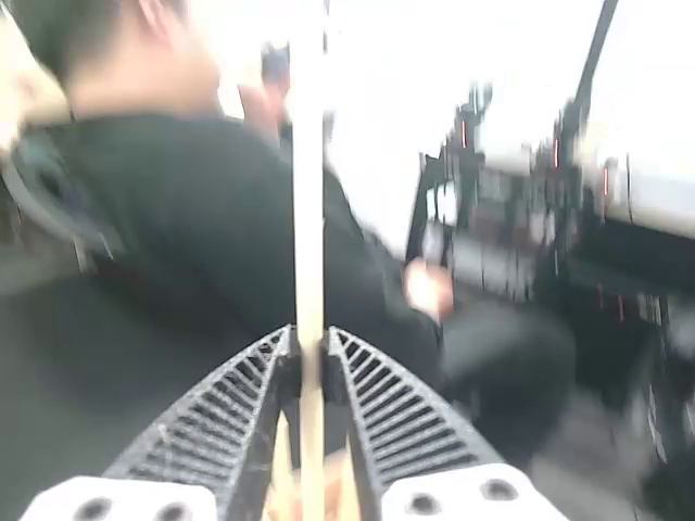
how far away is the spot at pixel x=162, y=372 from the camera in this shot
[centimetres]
It's roughly 40.3 cm from the lens.
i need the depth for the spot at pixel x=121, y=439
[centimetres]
Estimated at 35.0 cm.
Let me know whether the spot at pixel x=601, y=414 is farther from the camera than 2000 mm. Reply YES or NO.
NO
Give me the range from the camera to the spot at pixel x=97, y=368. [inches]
The spot at pixel x=97, y=368 sits about 15.8 in away.
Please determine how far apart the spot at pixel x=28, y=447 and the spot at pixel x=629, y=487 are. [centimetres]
~110.9 cm
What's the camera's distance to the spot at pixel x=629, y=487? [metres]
1.013 m from the camera.
